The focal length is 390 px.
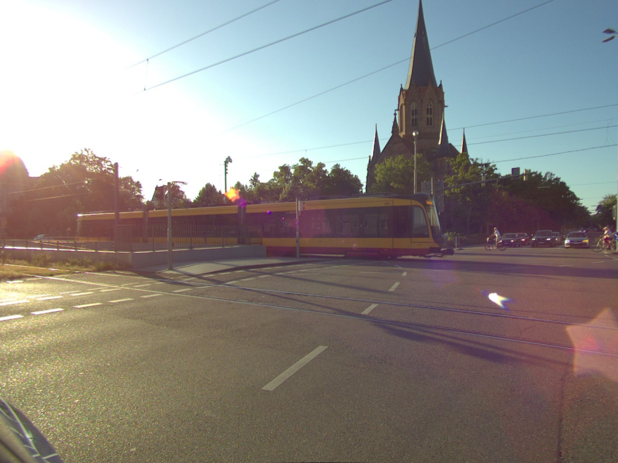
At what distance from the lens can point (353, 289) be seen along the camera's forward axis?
9495 millimetres

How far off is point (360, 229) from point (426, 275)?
10.8 meters

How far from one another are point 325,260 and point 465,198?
4052cm

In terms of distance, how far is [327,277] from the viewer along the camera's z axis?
39.5 feet

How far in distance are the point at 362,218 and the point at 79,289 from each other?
1553cm

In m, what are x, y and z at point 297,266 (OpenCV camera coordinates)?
(-0.46, 1.48, 17.08)

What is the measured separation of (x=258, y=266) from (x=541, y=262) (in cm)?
1296

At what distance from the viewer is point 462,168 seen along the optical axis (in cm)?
5335

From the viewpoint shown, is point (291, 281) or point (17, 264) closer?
point (291, 281)

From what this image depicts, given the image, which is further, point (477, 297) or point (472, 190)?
point (472, 190)

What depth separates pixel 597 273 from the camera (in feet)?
40.2

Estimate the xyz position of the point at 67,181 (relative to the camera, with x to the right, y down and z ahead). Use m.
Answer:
(-49.70, -10.11, 81.83)

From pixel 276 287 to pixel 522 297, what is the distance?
19.2ft

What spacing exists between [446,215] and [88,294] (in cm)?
1639

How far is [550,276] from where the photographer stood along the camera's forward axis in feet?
37.2

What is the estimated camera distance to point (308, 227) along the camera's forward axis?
997 inches

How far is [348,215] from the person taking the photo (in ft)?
68.5

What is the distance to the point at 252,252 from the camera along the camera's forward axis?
72.6ft

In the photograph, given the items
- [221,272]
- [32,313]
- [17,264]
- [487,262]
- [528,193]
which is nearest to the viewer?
[32,313]

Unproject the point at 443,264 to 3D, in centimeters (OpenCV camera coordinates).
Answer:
(597, 143, 1680)

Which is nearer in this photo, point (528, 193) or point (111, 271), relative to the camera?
point (111, 271)

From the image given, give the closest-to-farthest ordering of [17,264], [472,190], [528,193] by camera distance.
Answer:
[17,264]
[472,190]
[528,193]

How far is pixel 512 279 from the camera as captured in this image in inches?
414
